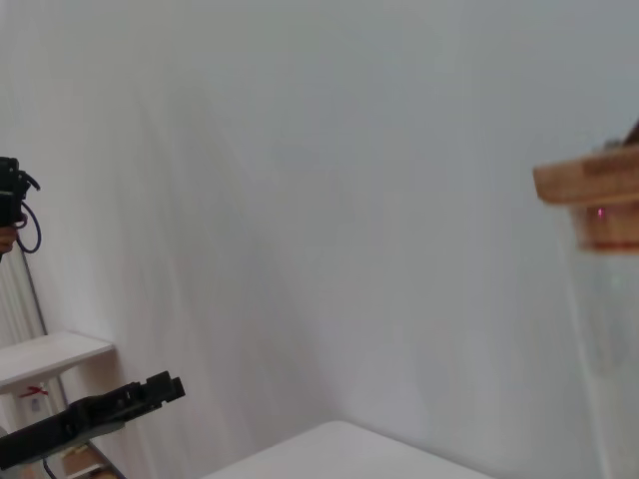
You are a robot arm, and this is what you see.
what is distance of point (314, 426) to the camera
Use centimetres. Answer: 91.1
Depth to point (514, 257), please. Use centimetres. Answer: 53.8
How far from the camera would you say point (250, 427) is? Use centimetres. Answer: 111.6
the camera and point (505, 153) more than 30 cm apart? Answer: yes
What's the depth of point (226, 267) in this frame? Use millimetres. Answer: 1040
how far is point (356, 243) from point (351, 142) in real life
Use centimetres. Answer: 12.2
